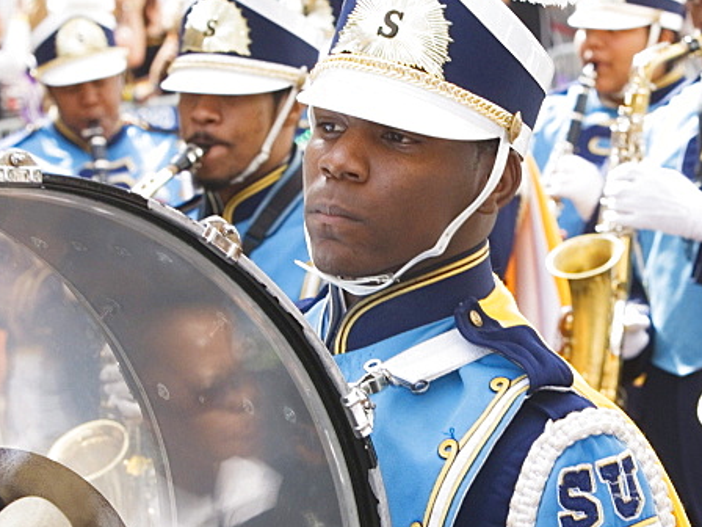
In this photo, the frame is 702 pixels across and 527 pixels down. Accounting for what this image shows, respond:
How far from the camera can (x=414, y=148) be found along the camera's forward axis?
2198 millimetres

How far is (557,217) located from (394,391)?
155 inches

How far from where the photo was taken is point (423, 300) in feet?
7.30

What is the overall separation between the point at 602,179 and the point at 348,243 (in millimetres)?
3713

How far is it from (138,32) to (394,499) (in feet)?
27.0

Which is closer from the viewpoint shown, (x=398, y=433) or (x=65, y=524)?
(x=65, y=524)

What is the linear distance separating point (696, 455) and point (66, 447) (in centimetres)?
282

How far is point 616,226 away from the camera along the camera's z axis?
463 centimetres

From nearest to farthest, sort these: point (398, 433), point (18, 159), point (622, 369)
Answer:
point (18, 159) → point (398, 433) → point (622, 369)

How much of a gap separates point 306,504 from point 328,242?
1.14ft

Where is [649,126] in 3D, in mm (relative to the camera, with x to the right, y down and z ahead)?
(831, -383, 5277)

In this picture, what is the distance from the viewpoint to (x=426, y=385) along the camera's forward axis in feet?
6.98

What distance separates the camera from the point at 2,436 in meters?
1.86

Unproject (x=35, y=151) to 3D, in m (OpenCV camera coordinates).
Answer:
(-1.11, -0.39, 6.82)

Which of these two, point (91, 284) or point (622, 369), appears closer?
point (91, 284)

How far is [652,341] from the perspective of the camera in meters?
4.67

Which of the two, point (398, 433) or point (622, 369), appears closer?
point (398, 433)

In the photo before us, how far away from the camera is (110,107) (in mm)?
6770

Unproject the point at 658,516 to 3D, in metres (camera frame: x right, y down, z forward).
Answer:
(0.34, 0.28, 2.05)

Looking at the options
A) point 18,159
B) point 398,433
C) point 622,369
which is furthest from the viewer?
point 622,369

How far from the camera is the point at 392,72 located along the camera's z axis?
7.19ft

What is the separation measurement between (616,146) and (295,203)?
138 cm

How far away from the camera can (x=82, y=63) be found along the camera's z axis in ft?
21.8
